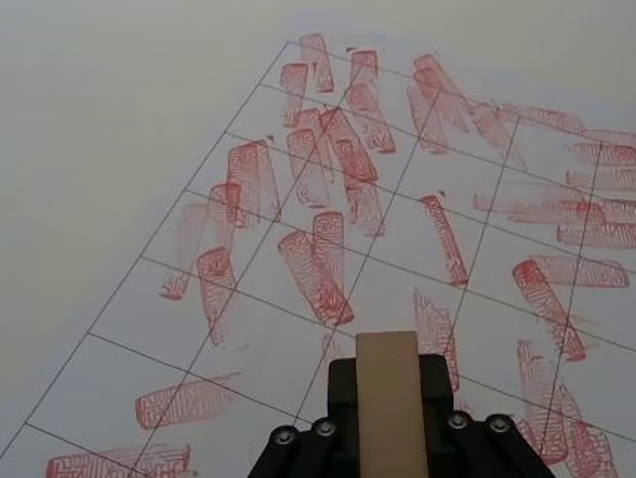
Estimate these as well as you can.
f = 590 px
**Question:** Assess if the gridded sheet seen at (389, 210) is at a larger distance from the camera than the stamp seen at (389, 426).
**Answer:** Yes

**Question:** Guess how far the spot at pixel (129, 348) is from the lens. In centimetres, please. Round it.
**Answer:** 20 centimetres

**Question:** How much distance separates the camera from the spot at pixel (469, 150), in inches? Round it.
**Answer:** 10 inches

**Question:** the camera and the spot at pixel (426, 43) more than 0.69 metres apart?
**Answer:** No

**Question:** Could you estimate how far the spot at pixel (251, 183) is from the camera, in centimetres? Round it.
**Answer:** 24 centimetres

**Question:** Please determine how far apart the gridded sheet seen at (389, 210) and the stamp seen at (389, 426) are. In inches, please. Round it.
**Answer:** 4 inches

